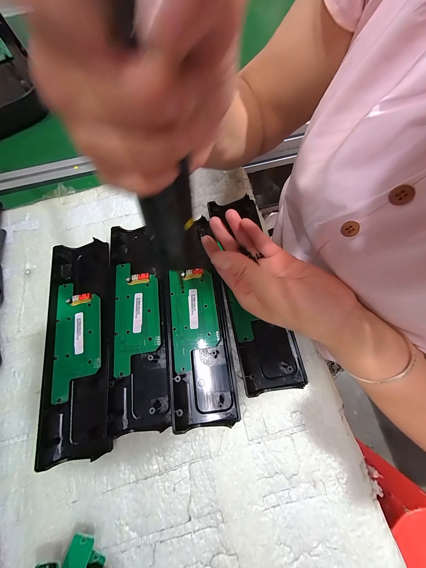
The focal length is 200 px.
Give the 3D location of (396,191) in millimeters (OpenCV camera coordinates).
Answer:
(110, -56, 121)

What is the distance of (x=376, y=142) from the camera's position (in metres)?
0.124

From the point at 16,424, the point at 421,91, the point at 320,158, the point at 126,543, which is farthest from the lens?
the point at 16,424

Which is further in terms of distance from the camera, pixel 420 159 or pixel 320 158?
pixel 320 158

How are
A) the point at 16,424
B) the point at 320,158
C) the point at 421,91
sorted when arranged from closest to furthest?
the point at 421,91 < the point at 320,158 < the point at 16,424

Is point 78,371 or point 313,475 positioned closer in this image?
point 313,475

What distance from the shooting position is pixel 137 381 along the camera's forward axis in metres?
0.229

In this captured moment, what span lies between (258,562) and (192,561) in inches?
2.31

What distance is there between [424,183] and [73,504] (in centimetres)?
38.3

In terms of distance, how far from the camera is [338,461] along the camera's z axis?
19.7cm

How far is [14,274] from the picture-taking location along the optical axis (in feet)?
0.930

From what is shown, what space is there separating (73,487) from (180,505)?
0.109 m

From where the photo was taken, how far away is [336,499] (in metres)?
0.188

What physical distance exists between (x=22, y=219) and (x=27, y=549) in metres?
0.390

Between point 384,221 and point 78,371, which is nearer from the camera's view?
point 384,221

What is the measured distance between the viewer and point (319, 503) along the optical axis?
0.615ft

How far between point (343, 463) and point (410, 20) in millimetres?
328

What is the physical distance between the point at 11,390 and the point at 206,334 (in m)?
0.237

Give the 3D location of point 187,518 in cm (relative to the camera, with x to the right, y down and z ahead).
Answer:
(-2.4, 22.2, 19.0)

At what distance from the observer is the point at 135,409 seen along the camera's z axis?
0.219 m

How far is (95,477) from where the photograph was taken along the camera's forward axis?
0.204 metres

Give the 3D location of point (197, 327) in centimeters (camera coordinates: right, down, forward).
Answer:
(-1.8, 5.1, 23.6)

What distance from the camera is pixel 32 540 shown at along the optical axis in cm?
18.9
